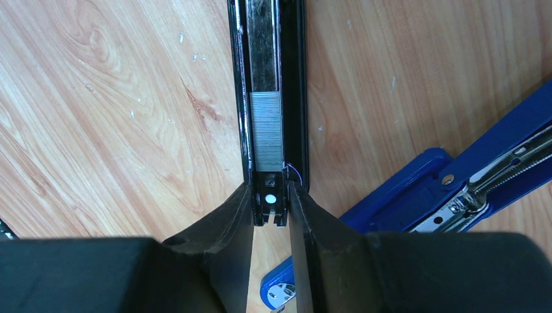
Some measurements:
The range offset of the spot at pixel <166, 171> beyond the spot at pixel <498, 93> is 1.9 inches.
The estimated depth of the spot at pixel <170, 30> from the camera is 5.4 inches.
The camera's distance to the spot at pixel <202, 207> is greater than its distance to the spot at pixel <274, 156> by 1.9 inches.
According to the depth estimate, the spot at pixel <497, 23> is 4.4 inches from the camera.
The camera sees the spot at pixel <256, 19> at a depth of 4.3 inches.
